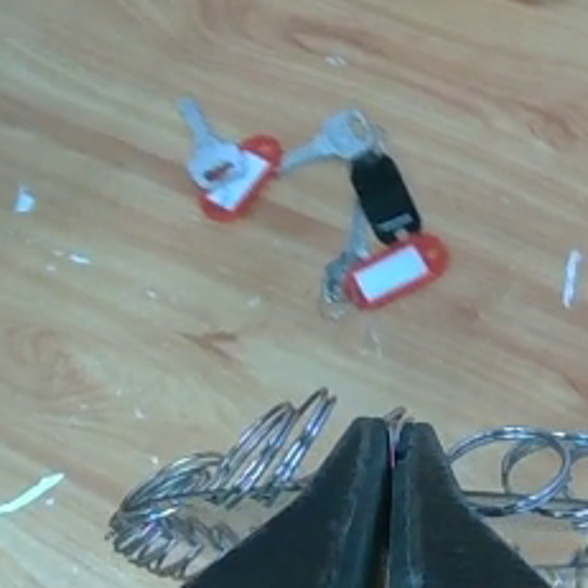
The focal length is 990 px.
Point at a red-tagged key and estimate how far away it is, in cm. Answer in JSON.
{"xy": [400, 271], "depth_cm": 43.7}
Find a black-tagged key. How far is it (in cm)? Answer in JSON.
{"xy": [378, 182], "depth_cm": 45.0}
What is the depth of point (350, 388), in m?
0.424
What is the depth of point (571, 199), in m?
0.452
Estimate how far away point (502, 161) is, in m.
0.459
